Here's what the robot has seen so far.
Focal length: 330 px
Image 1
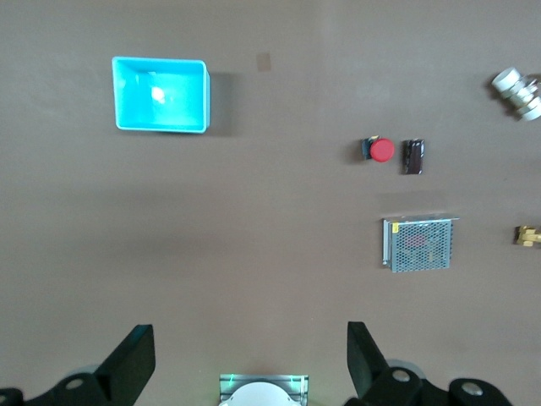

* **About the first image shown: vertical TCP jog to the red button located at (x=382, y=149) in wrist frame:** up 12 centimetres
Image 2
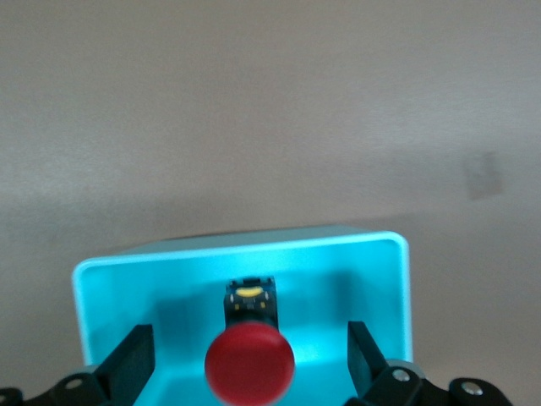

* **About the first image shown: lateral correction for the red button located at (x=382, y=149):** right 19 centimetres
